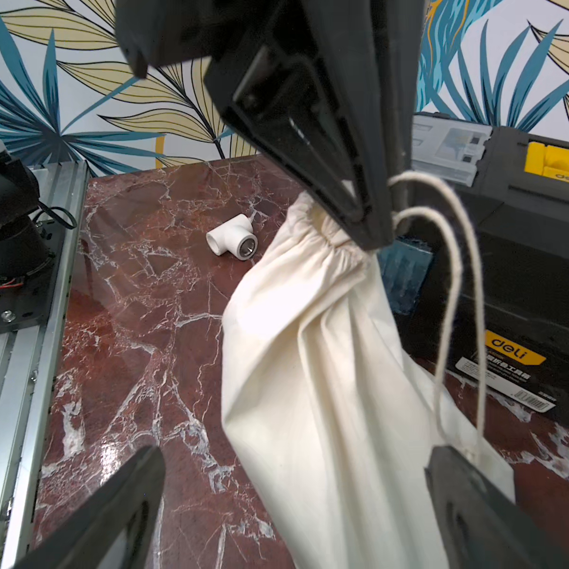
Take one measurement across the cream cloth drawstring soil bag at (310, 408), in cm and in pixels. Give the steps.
True size ≈ 8.9 cm
Edge pixels: (232, 446), (413, 361)
Size in the image = √((413 - 232)² + (446 - 361)²) = 200 px
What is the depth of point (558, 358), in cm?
26.2
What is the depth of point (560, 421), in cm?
30.4
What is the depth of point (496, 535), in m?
0.07
